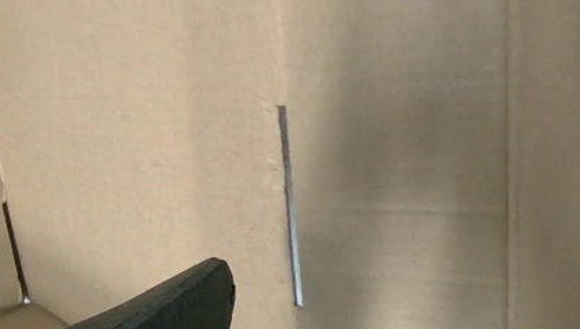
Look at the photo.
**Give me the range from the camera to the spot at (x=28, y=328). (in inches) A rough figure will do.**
Estimated at 14 inches.

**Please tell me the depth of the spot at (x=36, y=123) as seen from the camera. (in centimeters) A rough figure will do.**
I'd estimate 31 centimeters.

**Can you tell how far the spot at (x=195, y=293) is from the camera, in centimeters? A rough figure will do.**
Maybe 13 centimeters.

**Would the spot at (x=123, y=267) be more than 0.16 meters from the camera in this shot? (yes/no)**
Yes

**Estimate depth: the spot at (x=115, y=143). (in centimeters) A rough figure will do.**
The spot at (x=115, y=143) sits about 26 centimeters away.

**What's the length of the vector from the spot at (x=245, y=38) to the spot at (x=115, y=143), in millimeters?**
About 97 millimeters apart.

